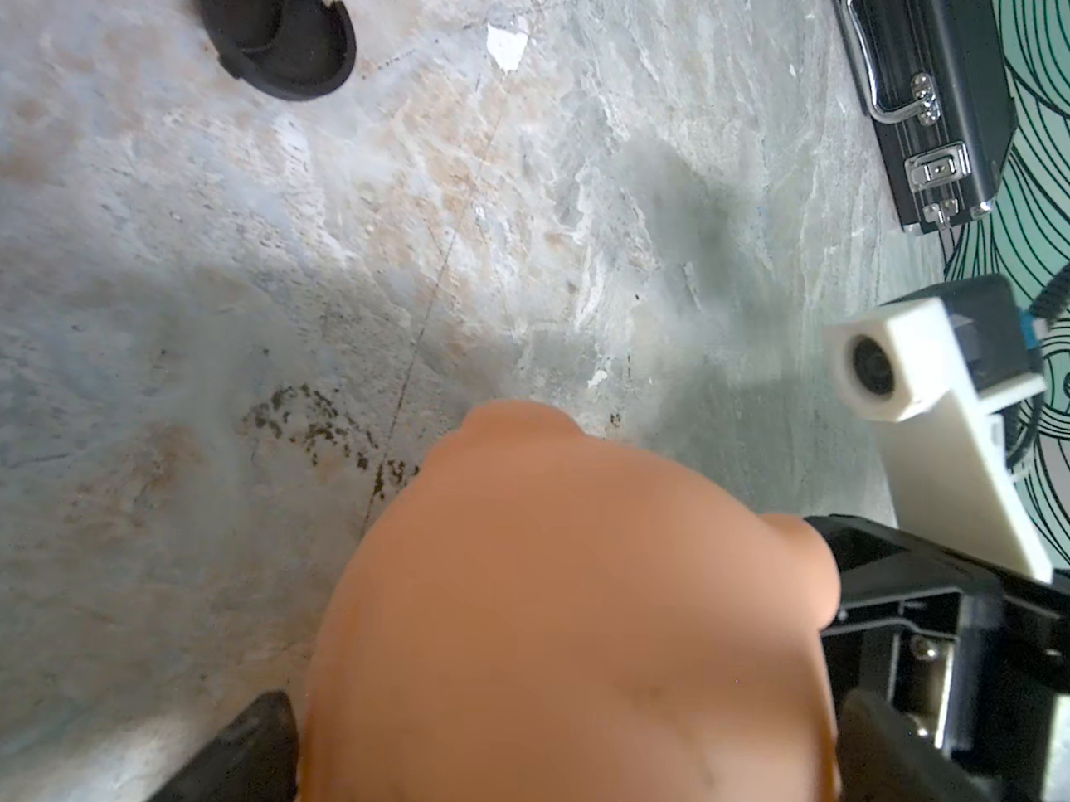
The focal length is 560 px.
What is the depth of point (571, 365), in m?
0.20
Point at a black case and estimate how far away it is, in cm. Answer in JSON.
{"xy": [926, 18], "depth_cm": 39.7}
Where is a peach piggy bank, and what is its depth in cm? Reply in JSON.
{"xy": [566, 712], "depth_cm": 7.5}
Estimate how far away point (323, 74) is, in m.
0.15
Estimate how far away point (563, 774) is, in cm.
7.2
